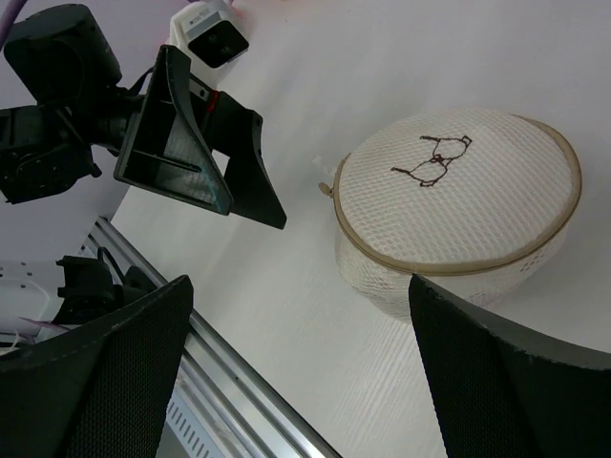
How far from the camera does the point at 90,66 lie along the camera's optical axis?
0.931ft

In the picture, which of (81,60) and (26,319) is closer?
(81,60)

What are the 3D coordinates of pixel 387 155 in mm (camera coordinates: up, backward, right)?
(58, -289, 65)

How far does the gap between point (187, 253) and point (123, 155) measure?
0.347 meters

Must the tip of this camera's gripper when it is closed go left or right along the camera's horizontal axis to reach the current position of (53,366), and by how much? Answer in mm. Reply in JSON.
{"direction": "left", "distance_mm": 43}

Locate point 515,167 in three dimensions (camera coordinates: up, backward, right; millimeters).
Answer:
(41, -241, 138)

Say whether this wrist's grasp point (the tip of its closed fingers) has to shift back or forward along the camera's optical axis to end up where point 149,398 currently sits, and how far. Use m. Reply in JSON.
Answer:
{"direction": "back", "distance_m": 0.043}

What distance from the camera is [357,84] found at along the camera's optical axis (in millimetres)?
492

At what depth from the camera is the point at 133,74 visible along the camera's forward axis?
28.92 inches

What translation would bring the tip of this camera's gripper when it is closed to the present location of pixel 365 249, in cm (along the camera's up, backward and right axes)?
(0.8, -10.3, 4.3)

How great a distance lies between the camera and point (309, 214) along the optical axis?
0.472 metres

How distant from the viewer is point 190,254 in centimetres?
58.2

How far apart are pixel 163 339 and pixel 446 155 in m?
0.223

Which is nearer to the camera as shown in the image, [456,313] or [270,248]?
[456,313]

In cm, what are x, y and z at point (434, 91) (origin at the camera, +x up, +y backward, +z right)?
(15.8, -42.3, 15.0)

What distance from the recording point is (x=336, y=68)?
0.524 m

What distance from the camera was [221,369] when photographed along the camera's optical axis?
0.477 m

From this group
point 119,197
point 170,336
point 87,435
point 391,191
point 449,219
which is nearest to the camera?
point 87,435

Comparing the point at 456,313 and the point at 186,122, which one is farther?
the point at 186,122

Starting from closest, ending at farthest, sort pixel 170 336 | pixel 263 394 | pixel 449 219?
pixel 170 336, pixel 449 219, pixel 263 394

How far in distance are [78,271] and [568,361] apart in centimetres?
54.2

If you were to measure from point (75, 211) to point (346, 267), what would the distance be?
689 mm

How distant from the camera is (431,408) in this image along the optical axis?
1.080ft

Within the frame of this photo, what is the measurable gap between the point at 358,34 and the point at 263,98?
0.173m

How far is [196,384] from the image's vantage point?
1.618 ft

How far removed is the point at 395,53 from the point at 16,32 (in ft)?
1.287

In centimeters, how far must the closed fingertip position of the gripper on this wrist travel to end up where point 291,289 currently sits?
30.8
